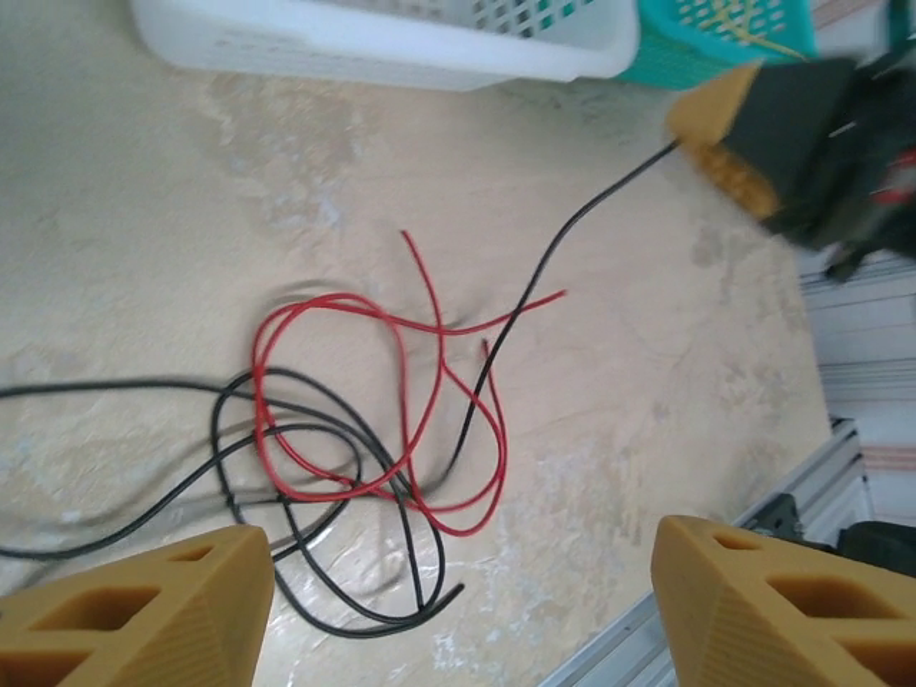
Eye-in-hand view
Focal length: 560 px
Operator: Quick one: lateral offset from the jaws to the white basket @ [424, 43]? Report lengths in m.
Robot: 0.013 metres left
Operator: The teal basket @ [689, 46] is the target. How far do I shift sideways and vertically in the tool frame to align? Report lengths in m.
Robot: 0.143 metres right, 0.085 metres up
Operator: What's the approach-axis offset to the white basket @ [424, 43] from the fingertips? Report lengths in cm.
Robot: 17.3 centimetres
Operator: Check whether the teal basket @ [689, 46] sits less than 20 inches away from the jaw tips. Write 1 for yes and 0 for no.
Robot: 1
